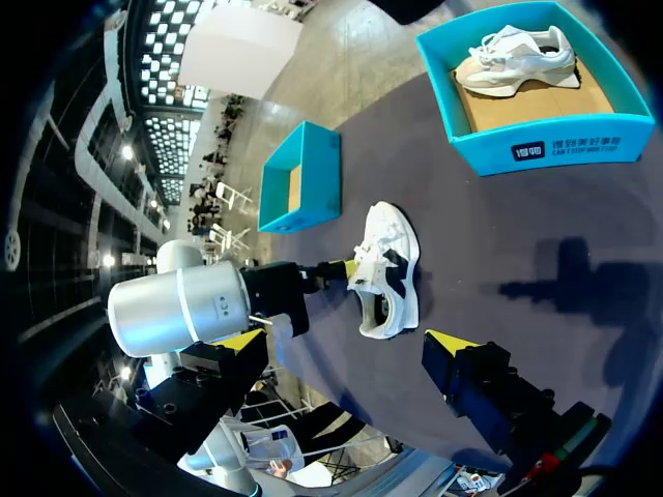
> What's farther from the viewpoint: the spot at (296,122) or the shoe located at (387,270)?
The spot at (296,122).
